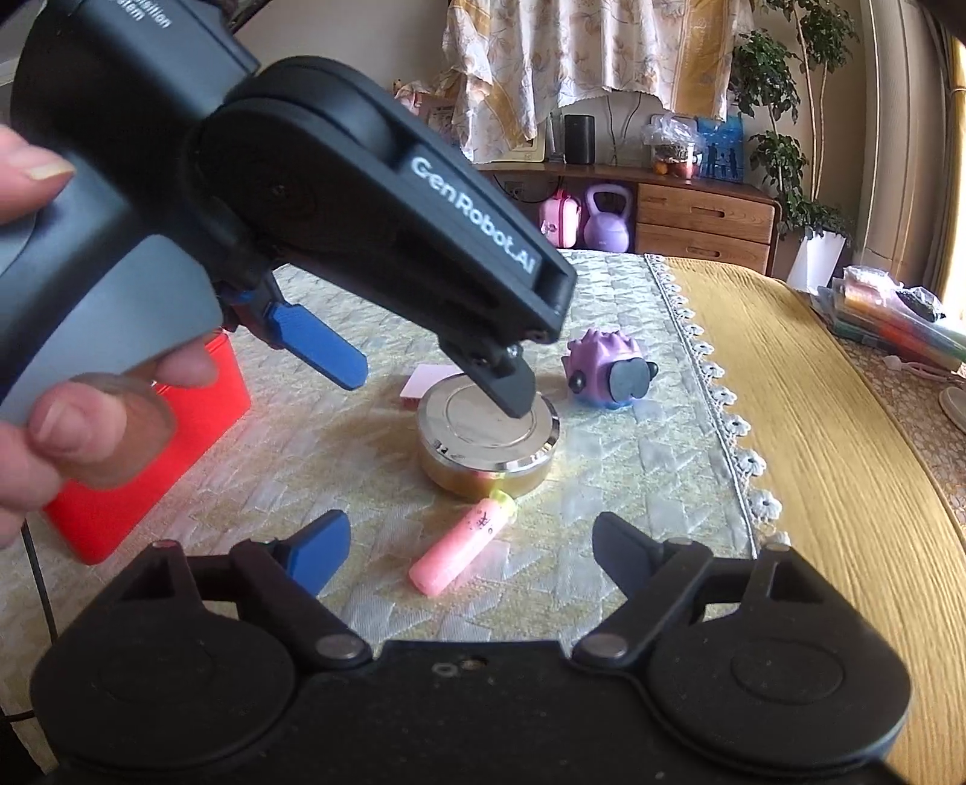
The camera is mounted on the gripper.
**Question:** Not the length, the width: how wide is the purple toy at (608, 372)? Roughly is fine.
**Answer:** Something like 0.05 m.

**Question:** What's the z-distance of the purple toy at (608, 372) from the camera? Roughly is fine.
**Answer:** I'd estimate 0.26 m.

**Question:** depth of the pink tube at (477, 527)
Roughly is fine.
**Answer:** Estimated at 0.20 m.

